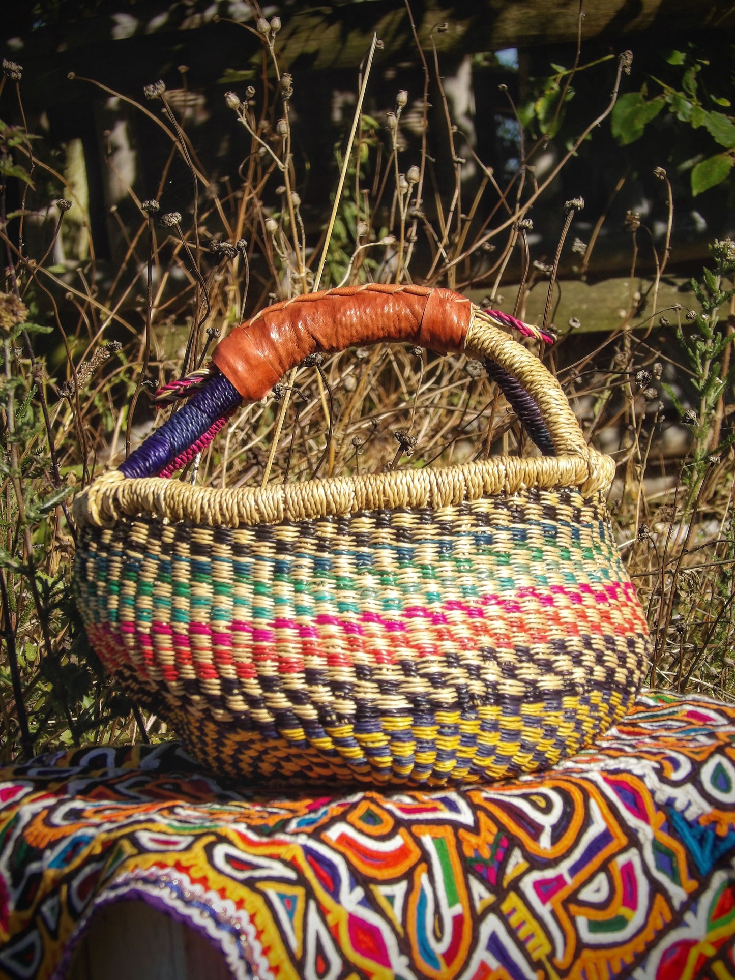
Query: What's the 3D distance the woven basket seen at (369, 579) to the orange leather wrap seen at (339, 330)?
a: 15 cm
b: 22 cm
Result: a
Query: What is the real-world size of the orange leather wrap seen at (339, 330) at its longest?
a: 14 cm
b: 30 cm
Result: a
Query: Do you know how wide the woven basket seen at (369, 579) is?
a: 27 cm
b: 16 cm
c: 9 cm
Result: a
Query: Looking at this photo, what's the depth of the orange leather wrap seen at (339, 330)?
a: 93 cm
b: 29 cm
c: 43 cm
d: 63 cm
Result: d
